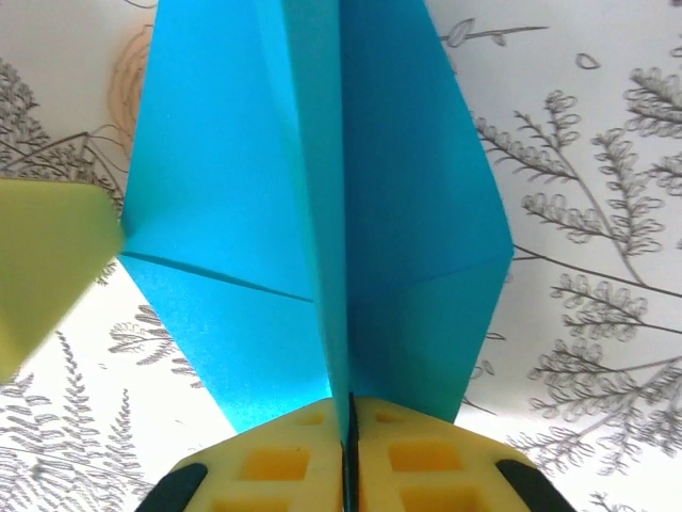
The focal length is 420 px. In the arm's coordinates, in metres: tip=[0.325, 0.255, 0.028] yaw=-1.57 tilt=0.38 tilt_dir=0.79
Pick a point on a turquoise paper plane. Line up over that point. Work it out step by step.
Turquoise paper plane: at (246, 192)
Where the gripper would land: (364, 382)
Gap right in the picture: about -0.024 m
Gap up in the picture: about 0.050 m
Picture right, in the arm's axes = (cos(yaw), sin(yaw)) = (cos(-1.57), sin(-1.57)) = (0.001, -1.000)
Picture up, in the arm's axes = (-sin(yaw), cos(yaw)) = (1.000, 0.001)
Move = gap right * picture right + gap up * picture up = -0.024 * (0.001, -1.000) + 0.050 * (1.000, 0.001) = (0.050, 0.024) m
New position = tip + move = (0.325, 0.255) + (0.050, 0.024) = (0.375, 0.279) m
Distance to move = sqrt(0.050^2 + 0.024^2) = 0.055 m
Already lined up (within 0.02 m)? 0.055 >= 0.02, so no
